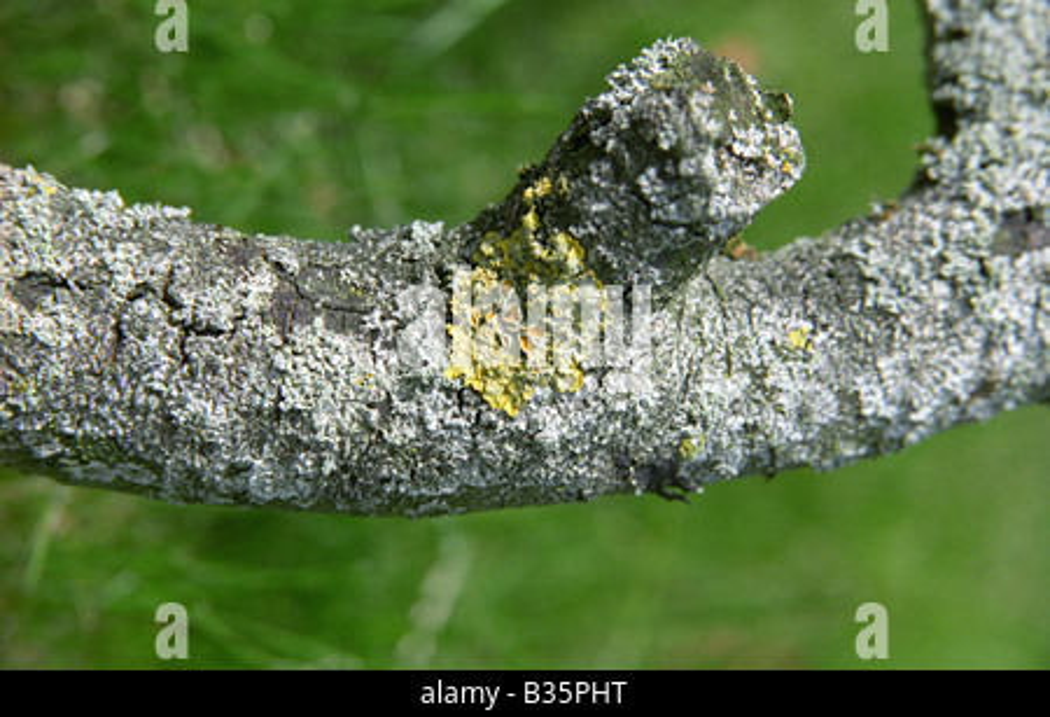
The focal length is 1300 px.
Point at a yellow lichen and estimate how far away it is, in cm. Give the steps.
Pixel: (498, 325)
Edge pixels: (493, 407), (547, 178)
Size in the image = √((547 - 493)² + (407 - 178)²) = 235 px
Real size ≈ 5.4 cm
Depth = focal length × real size / size in the image = 1300 × 5.4 / 235 = 29.9 cm
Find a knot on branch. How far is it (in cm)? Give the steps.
Pixel: (659, 169)
Edge pixels: (470, 255), (789, 99)
Size in the image = √((789 - 470)² + (255 - 99)²) = 355 px
Real size ≈ 7.8 cm
Depth = focal length × real size / size in the image = 1300 × 7.8 / 355 = 28.6 cm
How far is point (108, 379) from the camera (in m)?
0.28
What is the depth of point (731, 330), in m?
0.33
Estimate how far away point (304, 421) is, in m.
0.30
